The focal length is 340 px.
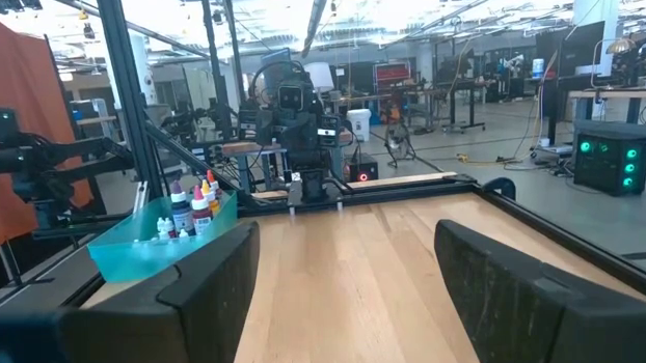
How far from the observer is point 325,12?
15.756ft

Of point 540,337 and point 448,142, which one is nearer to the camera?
point 540,337

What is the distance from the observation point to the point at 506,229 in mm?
582

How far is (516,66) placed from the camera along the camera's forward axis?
4.955 m

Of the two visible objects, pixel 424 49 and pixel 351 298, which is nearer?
pixel 351 298

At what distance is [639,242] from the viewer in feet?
6.766

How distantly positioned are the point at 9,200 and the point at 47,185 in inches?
83.87

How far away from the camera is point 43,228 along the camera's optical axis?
2.478 ft

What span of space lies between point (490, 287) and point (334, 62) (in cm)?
522.9

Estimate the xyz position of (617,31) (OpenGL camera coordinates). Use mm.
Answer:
(3084, 1570, -3511)

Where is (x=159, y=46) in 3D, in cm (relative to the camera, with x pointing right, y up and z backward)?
(-214.4, 177.6, -437.4)

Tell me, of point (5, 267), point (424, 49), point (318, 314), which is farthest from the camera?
point (424, 49)

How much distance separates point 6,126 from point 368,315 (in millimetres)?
838

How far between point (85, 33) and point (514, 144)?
5520 millimetres

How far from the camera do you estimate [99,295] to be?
0.499 meters

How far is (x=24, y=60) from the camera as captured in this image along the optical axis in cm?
245.0

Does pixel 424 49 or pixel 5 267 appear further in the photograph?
pixel 424 49

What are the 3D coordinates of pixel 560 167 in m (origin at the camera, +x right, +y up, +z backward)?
(2.478, 0.146, -3.503)

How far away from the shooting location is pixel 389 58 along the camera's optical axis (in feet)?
16.459

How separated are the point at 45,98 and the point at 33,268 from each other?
1.310 meters

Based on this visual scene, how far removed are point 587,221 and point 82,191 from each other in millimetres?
4113

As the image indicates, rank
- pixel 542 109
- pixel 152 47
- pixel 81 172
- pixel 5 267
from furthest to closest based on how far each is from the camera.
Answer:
pixel 152 47
pixel 542 109
pixel 5 267
pixel 81 172

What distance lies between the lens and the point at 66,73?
408.8cm
